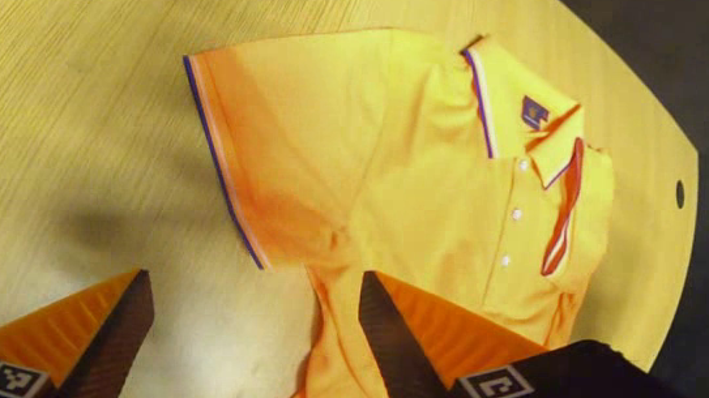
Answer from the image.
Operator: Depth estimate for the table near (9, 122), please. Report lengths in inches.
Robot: Its depth is about 7.2 in.
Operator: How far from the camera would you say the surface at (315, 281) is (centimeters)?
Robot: I'd say 27.4 cm.
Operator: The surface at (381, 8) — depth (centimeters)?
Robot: About 31.9 cm from the camera.
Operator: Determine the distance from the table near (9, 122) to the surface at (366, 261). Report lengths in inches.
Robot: Looks like 10.1 in.
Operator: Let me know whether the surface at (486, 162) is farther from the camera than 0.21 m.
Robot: Yes.
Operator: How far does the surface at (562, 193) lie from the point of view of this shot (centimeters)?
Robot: Somewhere near 39.7 cm.
